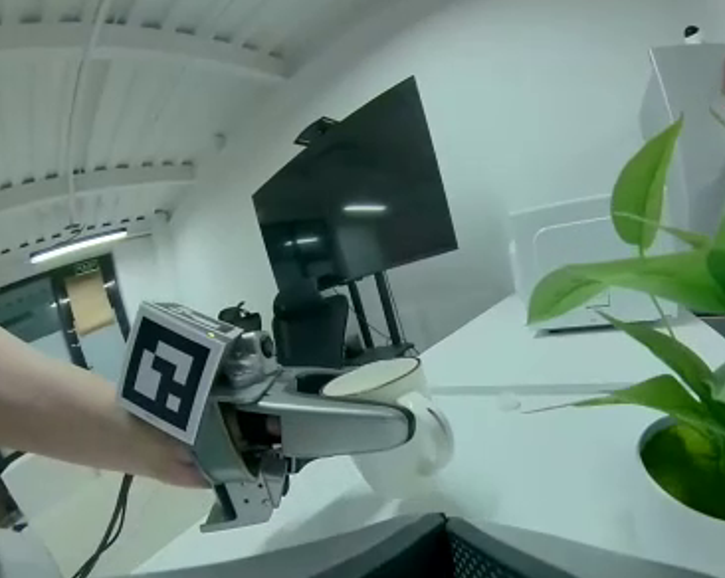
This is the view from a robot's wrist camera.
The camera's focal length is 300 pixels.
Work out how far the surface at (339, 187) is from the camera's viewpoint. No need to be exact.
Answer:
1.4 m
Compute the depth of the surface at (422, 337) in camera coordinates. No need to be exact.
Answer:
1.8 m
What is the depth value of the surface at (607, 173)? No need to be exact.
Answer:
1.1 m
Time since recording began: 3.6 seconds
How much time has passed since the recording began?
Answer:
3.6 seconds have passed since the recording began.
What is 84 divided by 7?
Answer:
It is 12
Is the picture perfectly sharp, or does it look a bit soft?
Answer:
The picture looks a bit soft, with fine details slightly blurred.
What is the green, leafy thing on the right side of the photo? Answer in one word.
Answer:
Plant
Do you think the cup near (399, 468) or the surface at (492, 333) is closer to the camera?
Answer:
the cup near (399, 468)
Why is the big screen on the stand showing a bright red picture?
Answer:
It isn't showing a red picture; the screen is dark, with only some light reflected in it.
